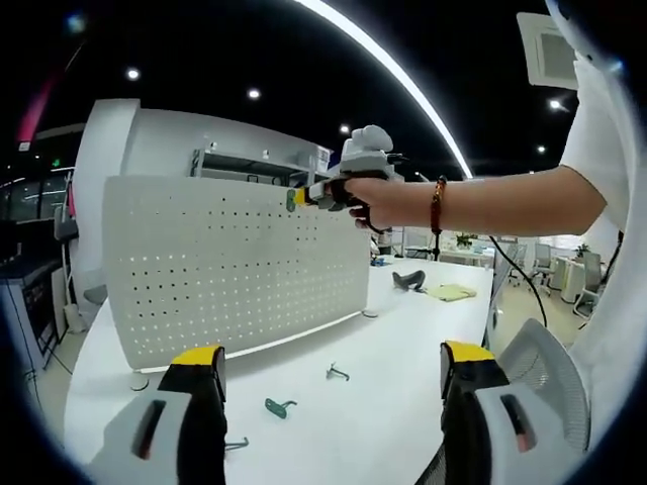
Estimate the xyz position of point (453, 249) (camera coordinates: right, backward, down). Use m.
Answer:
(2.206, -3.326, 0.019)

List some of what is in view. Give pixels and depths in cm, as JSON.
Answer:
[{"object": "white perforated mounting plate", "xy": [233, 262], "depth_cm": 38.7}, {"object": "grey hook", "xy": [339, 372], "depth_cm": 37.1}, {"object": "yellow-green cloth", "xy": [450, 294], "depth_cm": 85.5}, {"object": "white table", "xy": [405, 333], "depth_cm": 54.0}]

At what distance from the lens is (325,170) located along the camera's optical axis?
3.107 metres

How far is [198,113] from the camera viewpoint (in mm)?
2102

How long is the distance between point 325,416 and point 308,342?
0.247 m

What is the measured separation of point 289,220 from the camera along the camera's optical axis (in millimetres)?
471

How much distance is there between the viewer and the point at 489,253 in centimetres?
297.4

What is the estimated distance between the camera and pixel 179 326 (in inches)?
12.30

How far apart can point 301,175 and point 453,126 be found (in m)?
2.884

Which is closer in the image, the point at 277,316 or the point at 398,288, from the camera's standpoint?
the point at 277,316

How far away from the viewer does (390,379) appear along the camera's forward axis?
1.145 ft

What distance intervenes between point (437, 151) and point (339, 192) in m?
5.101

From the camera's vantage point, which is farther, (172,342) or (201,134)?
(201,134)

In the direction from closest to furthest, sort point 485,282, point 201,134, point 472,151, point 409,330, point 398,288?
point 409,330, point 398,288, point 485,282, point 201,134, point 472,151

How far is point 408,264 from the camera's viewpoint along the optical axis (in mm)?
1749

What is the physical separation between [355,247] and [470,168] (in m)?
5.500

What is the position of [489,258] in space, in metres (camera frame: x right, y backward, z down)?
(2.545, -2.673, 0.161)

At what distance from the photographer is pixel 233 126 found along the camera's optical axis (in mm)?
2516
